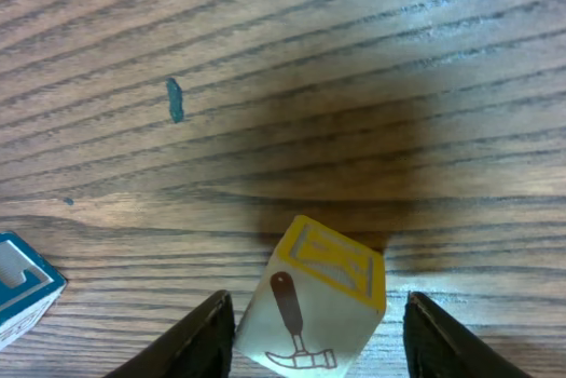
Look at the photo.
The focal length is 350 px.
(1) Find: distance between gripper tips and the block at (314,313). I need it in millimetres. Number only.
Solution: 14
